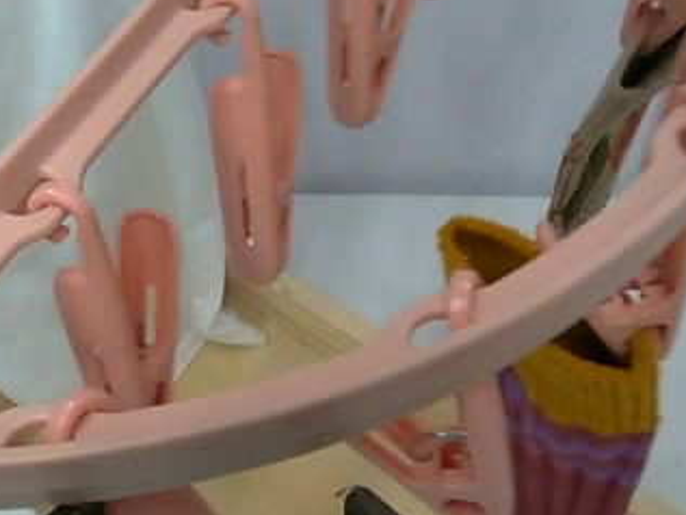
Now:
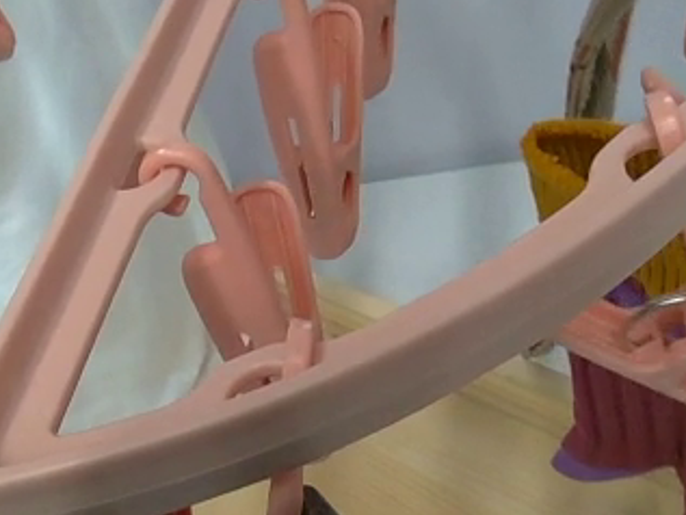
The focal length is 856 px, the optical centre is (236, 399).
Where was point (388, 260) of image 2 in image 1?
[366, 267]
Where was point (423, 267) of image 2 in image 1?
[398, 279]
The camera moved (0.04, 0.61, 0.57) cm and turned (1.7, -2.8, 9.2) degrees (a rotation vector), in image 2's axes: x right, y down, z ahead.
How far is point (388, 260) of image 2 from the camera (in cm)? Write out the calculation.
Same point in image 1: (366, 267)
Lens distortion: small
Corrected for the turn = (366, 267) rotated by (-1.7, 2.8, -9.2) degrees = (387, 269)
Parallax in y = 269 − 260 = 9 px, too small to triangulate
Depth ≈ 64.0 cm
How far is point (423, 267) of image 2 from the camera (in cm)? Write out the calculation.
Same point in image 1: (398, 279)
Lens distortion: small
Corrected for the turn = (398, 279) rotated by (-1.7, 2.8, -9.2) degrees = (421, 276)
Parallax in y = 276 − 267 = 9 px, too small to triangulate
Depth ≈ 62.3 cm
